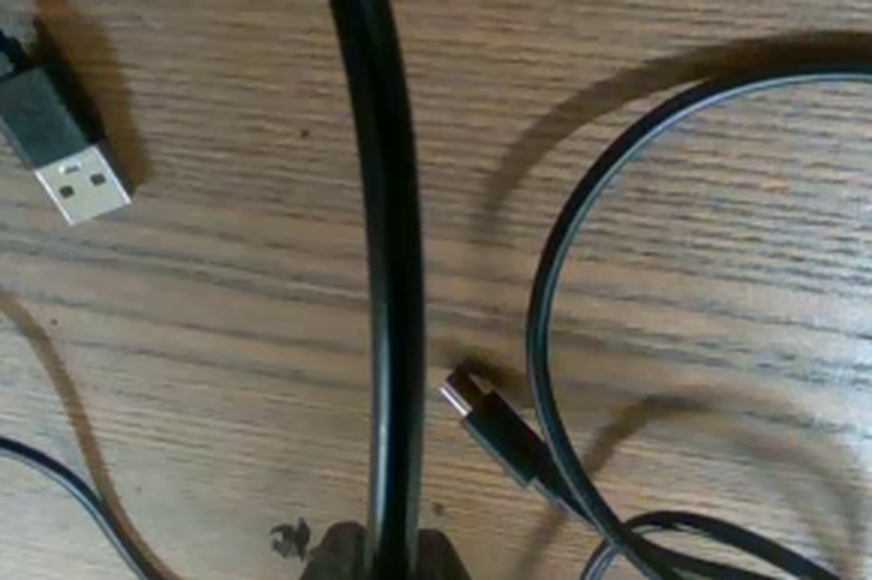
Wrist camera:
Physically, the USB plug at (40, 112) is about 3.0cm in length.
From the look of it, the USB plug at (40, 112) is 15.9cm from the camera.
The USB plug at (40, 112) has a width of 1.4cm.
